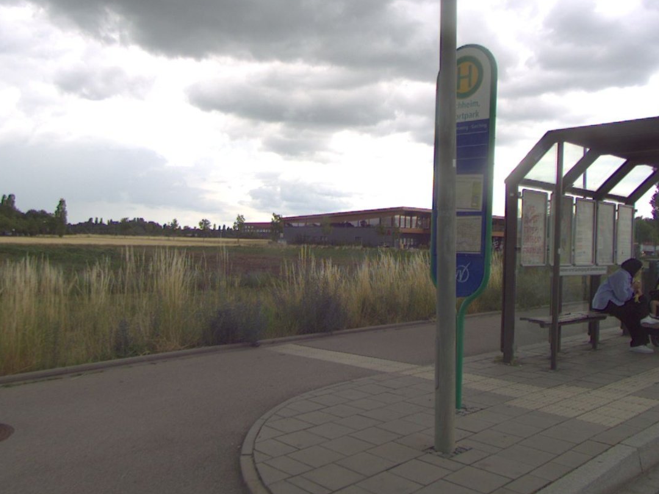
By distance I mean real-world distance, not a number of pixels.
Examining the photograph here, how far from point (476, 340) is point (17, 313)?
608 cm

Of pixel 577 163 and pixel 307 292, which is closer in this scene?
pixel 577 163

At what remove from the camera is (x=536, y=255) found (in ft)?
24.7

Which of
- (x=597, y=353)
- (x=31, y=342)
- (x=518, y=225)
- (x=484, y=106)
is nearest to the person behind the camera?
(x=484, y=106)

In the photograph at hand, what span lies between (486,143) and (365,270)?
5.96 metres

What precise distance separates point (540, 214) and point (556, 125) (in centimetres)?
109

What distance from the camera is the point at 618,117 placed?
6.51 m

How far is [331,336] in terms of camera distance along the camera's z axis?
9017 mm

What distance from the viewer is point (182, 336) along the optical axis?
819 centimetres

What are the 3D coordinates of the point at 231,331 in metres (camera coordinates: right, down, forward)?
(-1.33, 1.10, 8.08)

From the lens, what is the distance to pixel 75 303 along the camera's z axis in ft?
43.8

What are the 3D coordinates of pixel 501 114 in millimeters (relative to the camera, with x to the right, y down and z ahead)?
(1373, -1029, 5048)

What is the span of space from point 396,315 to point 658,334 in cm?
392

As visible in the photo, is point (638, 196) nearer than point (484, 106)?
No

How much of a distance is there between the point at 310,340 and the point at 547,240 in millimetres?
3328

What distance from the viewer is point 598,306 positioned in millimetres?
8585

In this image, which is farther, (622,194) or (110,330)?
(622,194)

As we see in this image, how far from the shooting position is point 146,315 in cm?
803

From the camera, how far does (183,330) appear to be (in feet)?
26.7

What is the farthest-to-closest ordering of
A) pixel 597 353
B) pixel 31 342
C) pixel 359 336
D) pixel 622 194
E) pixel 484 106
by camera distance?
pixel 622 194 → pixel 359 336 → pixel 597 353 → pixel 31 342 → pixel 484 106

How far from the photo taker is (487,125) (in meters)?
5.03

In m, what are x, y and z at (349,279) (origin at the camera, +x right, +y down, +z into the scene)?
(0.32, 0.53, 10.46)

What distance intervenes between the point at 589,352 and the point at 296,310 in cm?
407
